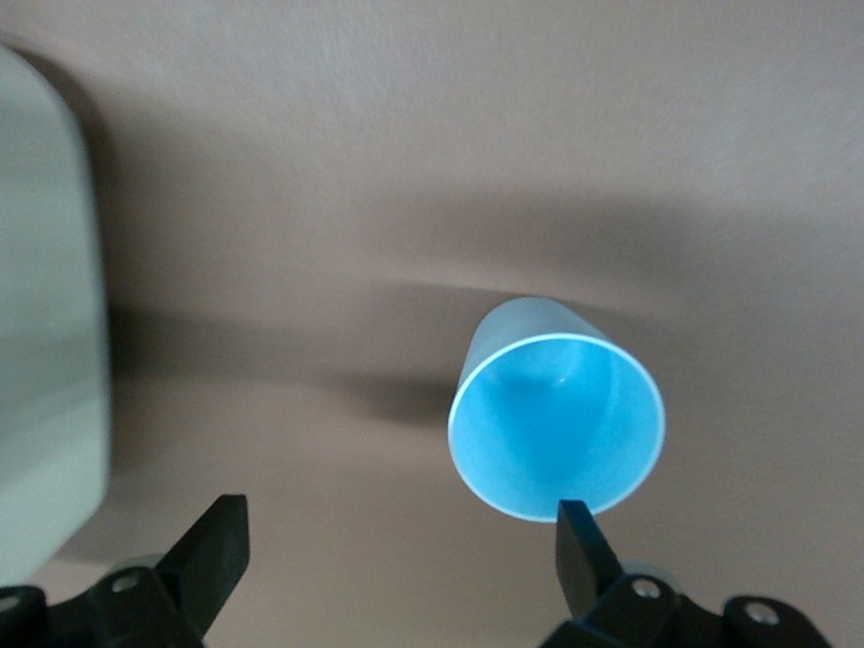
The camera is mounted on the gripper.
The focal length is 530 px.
(1) Gripper-to-cup at (556, 412) alignment offset, please. Report lengths in centimetres. A rough figure will do.
Solution: 7 to the right, 1 up
(2) What is the remaining forward travel for the fingers to reach the cup at (556, 412)? Report lengths in centimetres. A rough figure will do.
Solution: 9
